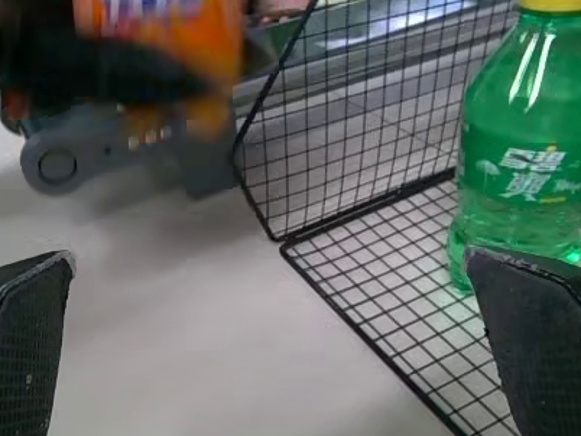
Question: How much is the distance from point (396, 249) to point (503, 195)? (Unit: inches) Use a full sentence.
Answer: A string stretched from point (396, 249) to point (503, 195) would measure 3.5 in.

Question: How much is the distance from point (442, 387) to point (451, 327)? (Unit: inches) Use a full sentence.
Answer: A string stretched from point (442, 387) to point (451, 327) would measure 1.5 in.

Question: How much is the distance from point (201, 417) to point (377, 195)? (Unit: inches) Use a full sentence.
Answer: A string stretched from point (201, 417) to point (377, 195) would measure 7.8 in.

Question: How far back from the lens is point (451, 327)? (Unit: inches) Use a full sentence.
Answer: Point (451, 327) has a depth from the camera of 11.3 in.

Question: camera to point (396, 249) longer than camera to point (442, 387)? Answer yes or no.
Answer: Yes

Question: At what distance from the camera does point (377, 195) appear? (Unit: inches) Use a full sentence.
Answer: The camera is separated from point (377, 195) by 15.2 in.

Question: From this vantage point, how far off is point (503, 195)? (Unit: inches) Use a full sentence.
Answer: Point (503, 195) is at a depth of 10.5 in.

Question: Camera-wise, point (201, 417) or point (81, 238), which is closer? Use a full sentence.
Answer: Between point (81, 238) and point (201, 417), the nearer to the camera turns out to be point (201, 417).

